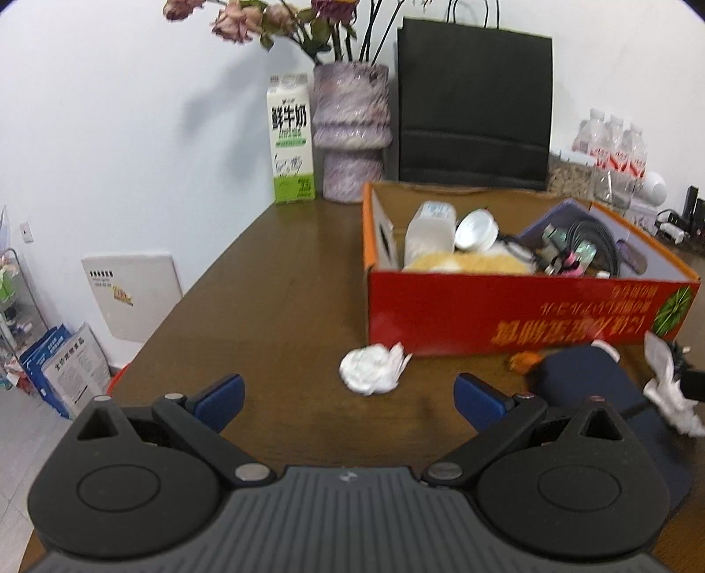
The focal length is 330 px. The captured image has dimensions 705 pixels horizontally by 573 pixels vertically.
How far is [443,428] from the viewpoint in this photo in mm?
178

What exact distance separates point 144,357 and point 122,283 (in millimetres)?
827

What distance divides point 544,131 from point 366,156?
309mm

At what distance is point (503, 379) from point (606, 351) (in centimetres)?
8.6

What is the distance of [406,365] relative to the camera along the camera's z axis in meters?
0.22

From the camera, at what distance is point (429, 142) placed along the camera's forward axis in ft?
1.57

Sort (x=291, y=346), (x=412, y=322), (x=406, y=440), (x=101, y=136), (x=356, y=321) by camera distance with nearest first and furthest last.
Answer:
(x=406, y=440) < (x=412, y=322) < (x=291, y=346) < (x=356, y=321) < (x=101, y=136)

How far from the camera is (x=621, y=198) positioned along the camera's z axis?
0.45 metres

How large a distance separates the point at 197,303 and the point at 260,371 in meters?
0.12

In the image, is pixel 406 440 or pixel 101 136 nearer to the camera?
pixel 406 440

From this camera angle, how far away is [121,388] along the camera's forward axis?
20.2 cm

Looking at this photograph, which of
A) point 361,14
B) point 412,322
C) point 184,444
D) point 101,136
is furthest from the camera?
point 101,136

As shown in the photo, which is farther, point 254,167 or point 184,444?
point 254,167

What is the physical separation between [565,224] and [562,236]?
16 mm

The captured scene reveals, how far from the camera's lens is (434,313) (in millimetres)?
203

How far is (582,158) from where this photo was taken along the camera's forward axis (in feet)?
1.42

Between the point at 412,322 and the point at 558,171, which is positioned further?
the point at 558,171

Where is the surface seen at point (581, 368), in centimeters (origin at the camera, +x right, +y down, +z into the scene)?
(15.2, 4.8, 17.4)

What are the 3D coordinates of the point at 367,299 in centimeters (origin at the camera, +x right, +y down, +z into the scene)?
(1.0, 0.3, 20.3)

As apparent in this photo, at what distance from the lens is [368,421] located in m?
0.19

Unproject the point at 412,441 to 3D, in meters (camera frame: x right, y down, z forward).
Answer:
(0.035, 0.083, 0.172)

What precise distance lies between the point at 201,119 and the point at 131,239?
417 mm

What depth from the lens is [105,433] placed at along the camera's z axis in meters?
0.07
